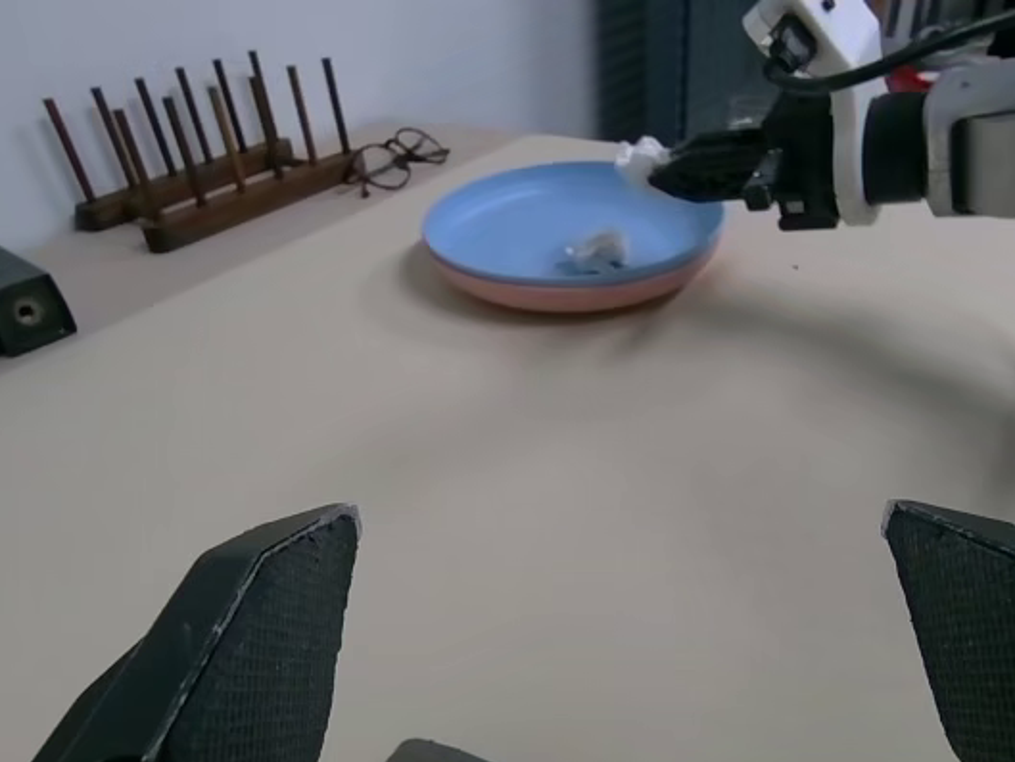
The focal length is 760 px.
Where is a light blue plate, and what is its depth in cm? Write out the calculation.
Position in the image: (503, 229)
Endpoints: (424, 223), (722, 223)
Size in the image = 722 - 424 = 298 px
Real size ~ 18.9 cm
Distance from the camera = focal length * real size / size in the image = 760 * 18.9 / 298 = 48.2 cm
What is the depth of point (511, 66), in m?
0.968
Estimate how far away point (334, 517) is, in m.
0.091
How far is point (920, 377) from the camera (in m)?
0.367
